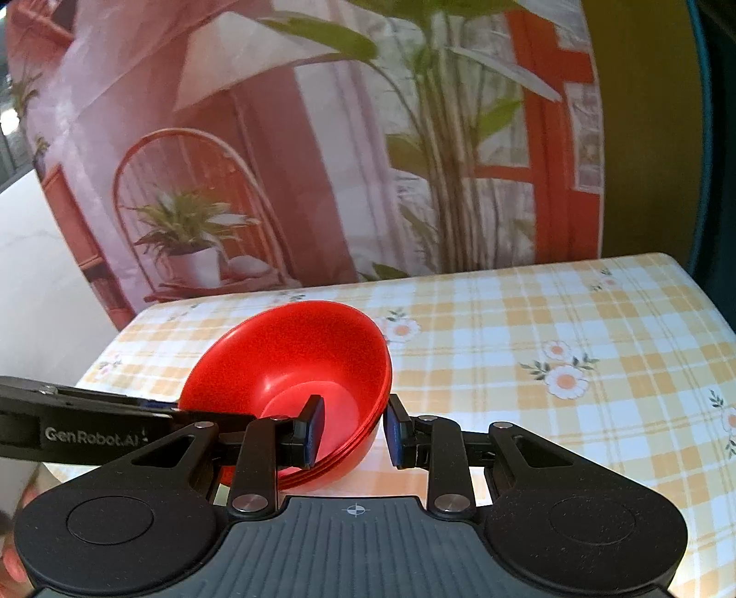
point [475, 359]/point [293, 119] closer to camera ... Point [475, 359].
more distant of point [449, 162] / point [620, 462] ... Point [449, 162].
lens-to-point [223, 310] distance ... 52.1 centimetres.
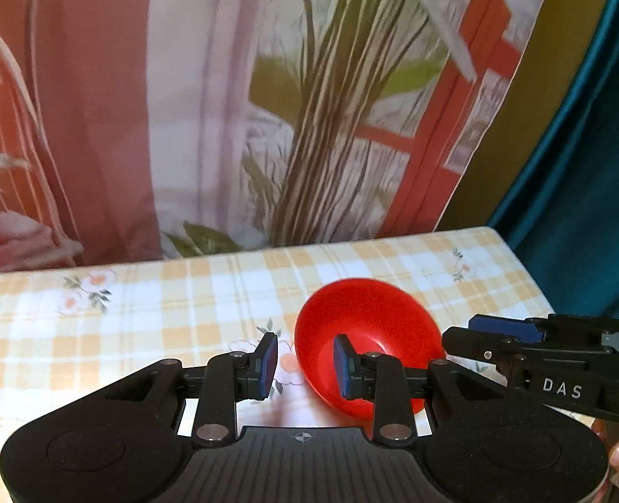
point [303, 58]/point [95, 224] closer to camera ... Point [303, 58].
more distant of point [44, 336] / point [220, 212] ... Point [220, 212].
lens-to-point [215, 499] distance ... 3.7 centimetres.
